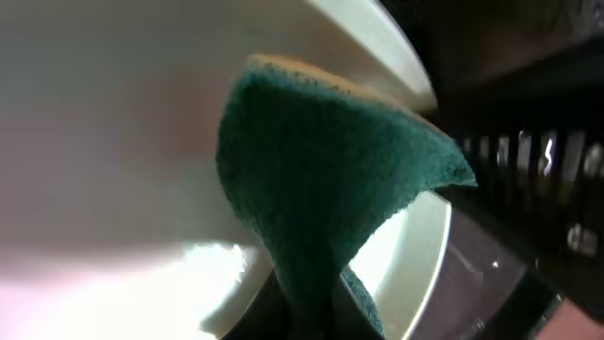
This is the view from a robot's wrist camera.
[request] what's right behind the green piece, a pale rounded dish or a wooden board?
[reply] a pale rounded dish
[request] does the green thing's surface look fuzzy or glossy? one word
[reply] fuzzy
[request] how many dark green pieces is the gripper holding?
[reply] just one
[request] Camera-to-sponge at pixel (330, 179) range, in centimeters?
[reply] 7.5 cm
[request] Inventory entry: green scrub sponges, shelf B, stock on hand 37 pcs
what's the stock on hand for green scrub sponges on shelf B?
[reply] 37 pcs
